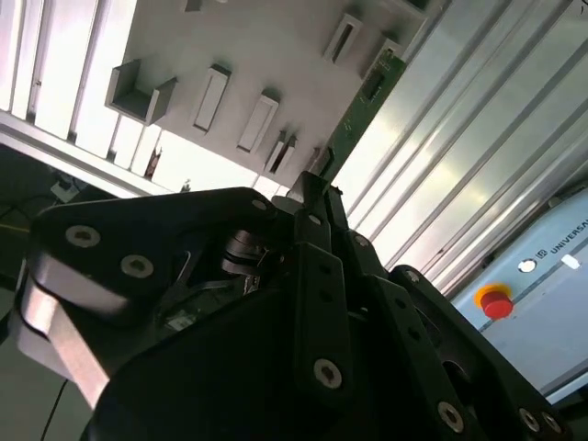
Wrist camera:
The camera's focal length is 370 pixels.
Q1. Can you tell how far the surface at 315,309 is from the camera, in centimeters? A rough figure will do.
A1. 8 cm

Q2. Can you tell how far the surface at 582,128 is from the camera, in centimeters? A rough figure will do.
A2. 32 cm

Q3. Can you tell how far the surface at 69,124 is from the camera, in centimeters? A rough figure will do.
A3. 35 cm

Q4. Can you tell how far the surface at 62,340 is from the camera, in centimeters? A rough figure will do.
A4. 7 cm

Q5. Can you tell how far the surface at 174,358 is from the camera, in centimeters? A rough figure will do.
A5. 6 cm

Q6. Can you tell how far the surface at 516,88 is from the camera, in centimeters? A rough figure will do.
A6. 31 cm

